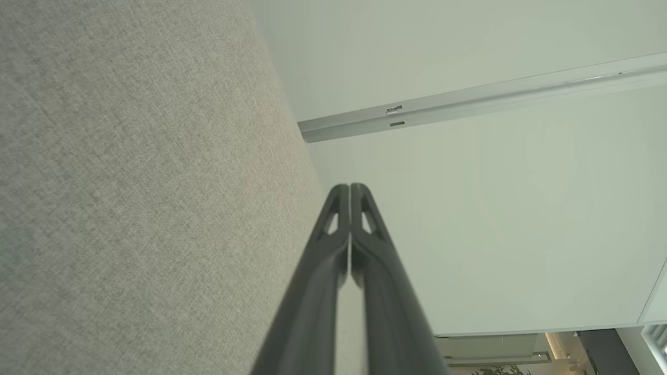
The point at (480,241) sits 0.887 m from the camera.
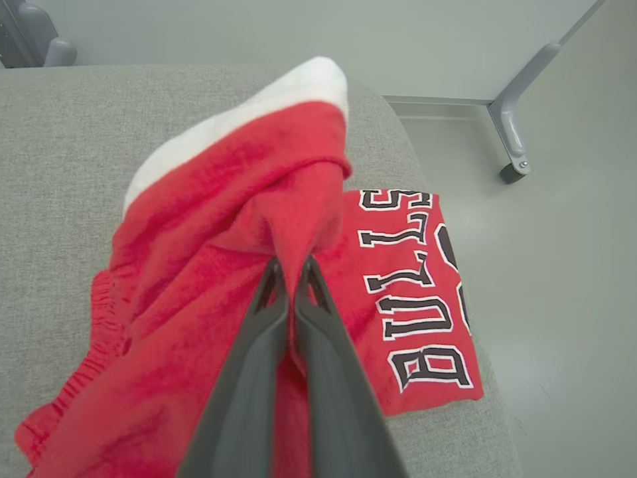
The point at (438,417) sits 0.208 m from the camera.
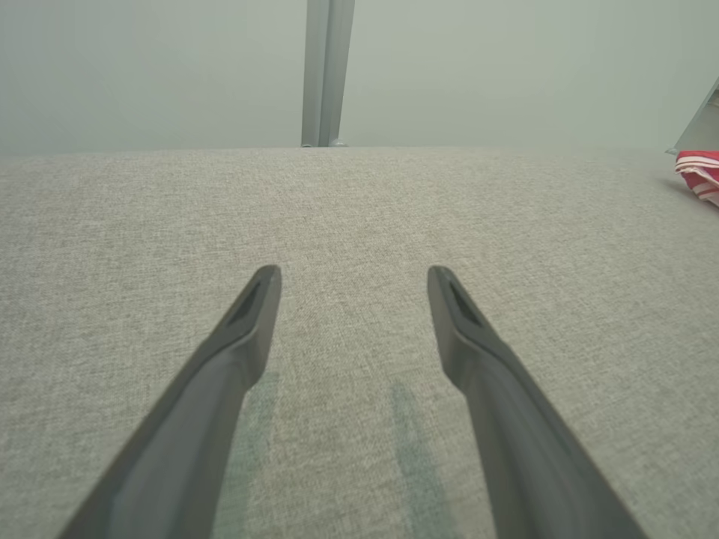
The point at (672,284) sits 0.201 m from the camera.
